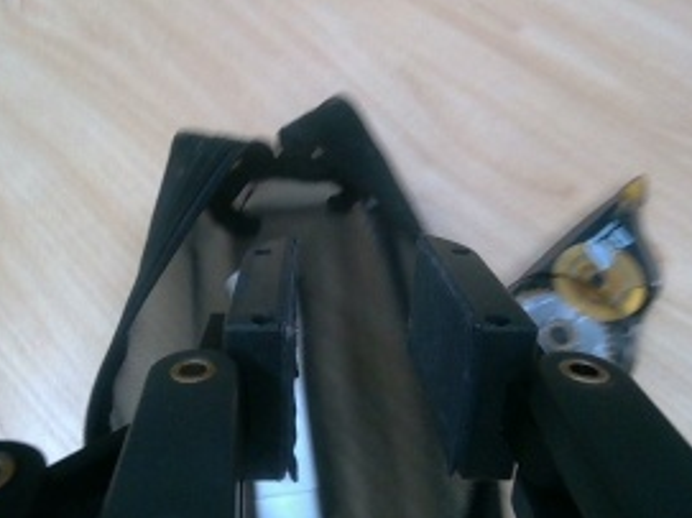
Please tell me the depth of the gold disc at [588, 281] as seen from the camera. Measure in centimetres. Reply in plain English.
The camera is separated from the gold disc at [588, 281] by 20.6 cm.
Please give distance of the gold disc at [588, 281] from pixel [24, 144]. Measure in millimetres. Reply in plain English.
The 3D distance between the gold disc at [588, 281] and pixel [24, 144] comes to 255 mm.
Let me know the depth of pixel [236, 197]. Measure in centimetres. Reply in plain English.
From where the picture was taken, pixel [236, 197] is about 21.6 cm away.
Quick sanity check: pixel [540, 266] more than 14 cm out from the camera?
Yes.
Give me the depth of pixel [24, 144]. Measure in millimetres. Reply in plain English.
The range from the camera to pixel [24, 144] is 255 mm.
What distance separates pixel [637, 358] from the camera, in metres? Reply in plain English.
From the lens, pixel [637, 358] is about 0.208 m away.
